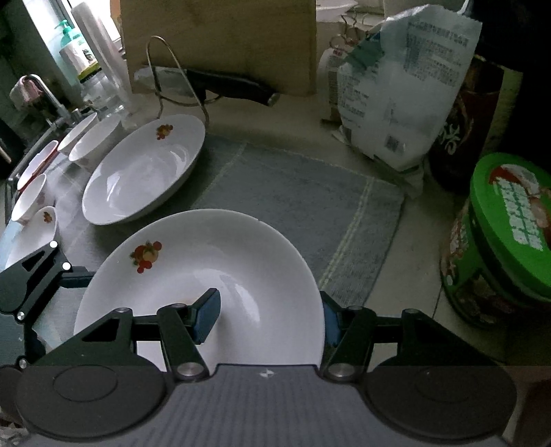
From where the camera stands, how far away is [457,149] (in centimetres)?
15.4

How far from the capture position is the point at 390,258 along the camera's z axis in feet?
0.562

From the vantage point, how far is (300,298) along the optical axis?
0.132 meters

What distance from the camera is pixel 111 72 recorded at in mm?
369

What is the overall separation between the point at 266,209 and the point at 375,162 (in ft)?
0.378

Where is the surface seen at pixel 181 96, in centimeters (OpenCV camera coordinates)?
(-12.3, -19.9, 31.5)

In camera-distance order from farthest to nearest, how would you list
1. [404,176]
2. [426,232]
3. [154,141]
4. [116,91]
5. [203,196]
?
[116,91] → [154,141] → [203,196] → [404,176] → [426,232]

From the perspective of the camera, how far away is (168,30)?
244 millimetres

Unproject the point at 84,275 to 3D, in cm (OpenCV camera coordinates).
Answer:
(-14.1, 3.2, 15.9)

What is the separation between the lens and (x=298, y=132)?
270 mm

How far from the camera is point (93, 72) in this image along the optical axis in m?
0.397

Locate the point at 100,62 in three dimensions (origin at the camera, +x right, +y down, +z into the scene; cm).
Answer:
(-33.5, -34.7, 34.3)

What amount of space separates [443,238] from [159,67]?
39.7 cm

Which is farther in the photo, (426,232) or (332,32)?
(332,32)

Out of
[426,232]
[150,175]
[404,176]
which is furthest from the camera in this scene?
[150,175]

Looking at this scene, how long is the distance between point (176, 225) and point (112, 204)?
0.523 ft

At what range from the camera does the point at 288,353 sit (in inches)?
4.82

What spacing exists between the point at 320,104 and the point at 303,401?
0.938 feet

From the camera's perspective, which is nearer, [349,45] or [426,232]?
[426,232]

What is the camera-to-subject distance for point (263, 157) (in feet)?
0.851

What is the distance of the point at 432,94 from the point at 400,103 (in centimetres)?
2.9

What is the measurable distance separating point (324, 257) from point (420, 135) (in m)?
0.121

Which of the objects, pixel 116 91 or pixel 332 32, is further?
pixel 116 91
